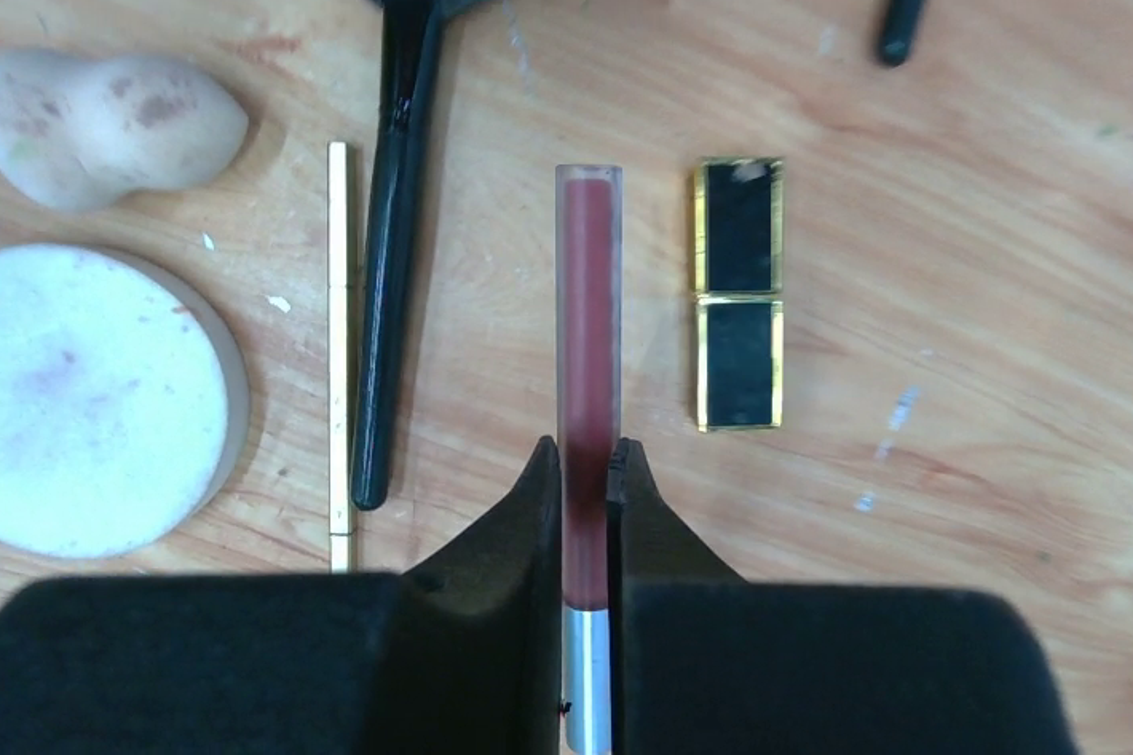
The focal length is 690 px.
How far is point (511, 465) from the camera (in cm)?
20.9
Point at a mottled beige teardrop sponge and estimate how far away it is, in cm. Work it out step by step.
Pixel: (106, 126)
Edge pixels: (104, 206), (113, 58)
Apparent size = √((113 - 104)² + (206 - 58)²) = 148 px
Physical size ≈ 3.6 cm
Depth = focal length · physical size / apparent size = 690 · 3.6 / 148 = 16.8 cm
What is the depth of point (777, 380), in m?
0.190
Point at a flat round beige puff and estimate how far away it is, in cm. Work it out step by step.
Pixel: (82, 404)
Edge pixels: (101, 249), (101, 557)
Apparent size = 557 - 249 = 308 px
Physical size ≈ 8.6 cm
Depth = focal length · physical size / apparent size = 690 · 8.6 / 308 = 19.3 cm
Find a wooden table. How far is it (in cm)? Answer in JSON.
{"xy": [1073, 387], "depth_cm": 21.7}
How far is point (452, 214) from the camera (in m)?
0.199
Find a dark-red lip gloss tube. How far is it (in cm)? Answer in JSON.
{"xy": [588, 307], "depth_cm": 13.1}
